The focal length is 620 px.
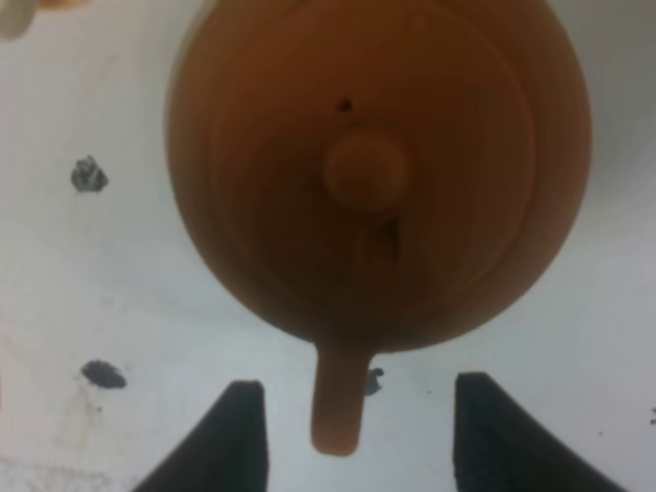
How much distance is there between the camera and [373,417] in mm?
194

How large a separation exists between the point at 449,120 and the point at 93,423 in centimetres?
15.4

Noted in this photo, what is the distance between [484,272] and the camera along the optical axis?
0.376 ft

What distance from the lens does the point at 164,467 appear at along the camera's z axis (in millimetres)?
87

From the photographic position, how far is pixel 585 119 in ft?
0.539

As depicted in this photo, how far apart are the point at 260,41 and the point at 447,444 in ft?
0.453

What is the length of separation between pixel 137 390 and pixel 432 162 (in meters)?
0.132

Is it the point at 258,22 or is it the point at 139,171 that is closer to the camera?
the point at 258,22

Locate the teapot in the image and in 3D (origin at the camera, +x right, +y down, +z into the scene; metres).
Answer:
[374, 174], at (0.007, -0.012, 0.104)

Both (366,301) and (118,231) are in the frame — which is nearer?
(366,301)

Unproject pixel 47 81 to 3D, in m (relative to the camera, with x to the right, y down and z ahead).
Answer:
(-0.078, -0.046, 0.175)

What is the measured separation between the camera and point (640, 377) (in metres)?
0.186

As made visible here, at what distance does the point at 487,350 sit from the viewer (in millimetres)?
186

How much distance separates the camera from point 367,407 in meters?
0.193

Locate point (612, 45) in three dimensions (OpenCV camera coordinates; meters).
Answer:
(0.073, -0.053, 0.164)

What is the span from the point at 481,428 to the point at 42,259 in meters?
0.144

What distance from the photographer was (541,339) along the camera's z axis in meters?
0.185

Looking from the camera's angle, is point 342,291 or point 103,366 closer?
point 342,291
